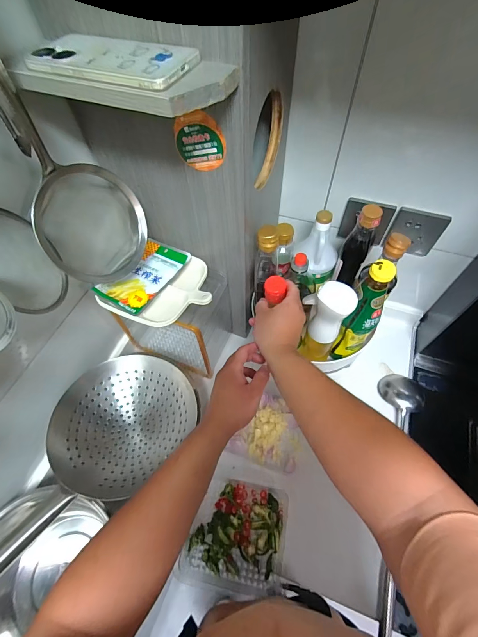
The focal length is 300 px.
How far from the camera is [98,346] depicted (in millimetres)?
641

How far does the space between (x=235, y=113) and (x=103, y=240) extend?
0.27 m

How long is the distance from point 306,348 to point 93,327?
420 mm

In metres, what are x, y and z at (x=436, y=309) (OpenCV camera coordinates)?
(0.452, -0.020, 0.692)

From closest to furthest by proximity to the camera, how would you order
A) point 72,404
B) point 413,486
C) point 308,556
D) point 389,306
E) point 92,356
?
point 413,486
point 308,556
point 72,404
point 92,356
point 389,306

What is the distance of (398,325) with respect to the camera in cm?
78.5

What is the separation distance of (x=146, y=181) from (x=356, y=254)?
1.261 feet

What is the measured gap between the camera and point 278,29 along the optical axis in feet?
1.13

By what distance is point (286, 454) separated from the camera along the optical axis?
1.971ft

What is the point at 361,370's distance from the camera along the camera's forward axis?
0.89 m

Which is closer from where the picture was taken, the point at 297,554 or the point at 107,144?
the point at 107,144

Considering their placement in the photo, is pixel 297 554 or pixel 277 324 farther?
pixel 297 554

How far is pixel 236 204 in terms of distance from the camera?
43.2 centimetres

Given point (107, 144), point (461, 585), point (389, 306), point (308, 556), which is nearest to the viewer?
point (461, 585)

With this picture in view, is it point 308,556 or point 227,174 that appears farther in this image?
point 308,556

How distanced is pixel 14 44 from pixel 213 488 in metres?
0.70

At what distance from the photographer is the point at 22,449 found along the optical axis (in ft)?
1.71

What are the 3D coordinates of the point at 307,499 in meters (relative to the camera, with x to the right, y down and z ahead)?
(0.126, 0.335, 0.562)

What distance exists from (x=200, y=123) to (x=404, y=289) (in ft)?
2.38

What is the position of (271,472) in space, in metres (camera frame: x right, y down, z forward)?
(0.064, 0.301, 0.591)

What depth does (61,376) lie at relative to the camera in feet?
1.85

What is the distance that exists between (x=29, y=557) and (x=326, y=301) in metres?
0.66

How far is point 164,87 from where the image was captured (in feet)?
0.87
